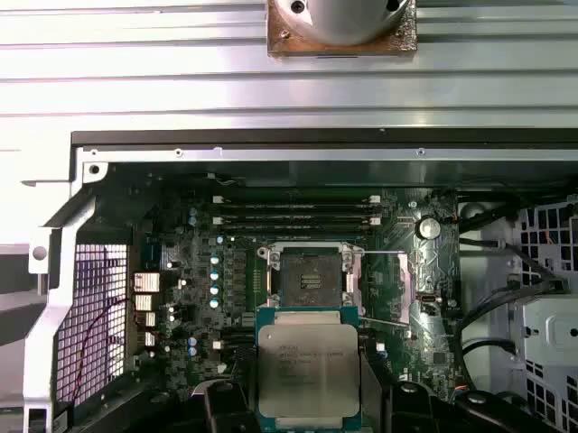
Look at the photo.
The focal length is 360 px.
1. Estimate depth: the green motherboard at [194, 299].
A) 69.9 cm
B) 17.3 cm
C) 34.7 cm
C)
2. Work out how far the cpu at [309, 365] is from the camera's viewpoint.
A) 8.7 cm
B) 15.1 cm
B)
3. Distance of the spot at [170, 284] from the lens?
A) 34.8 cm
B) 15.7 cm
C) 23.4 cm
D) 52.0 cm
A)
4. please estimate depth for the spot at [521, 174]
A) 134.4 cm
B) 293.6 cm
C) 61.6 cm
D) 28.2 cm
D)
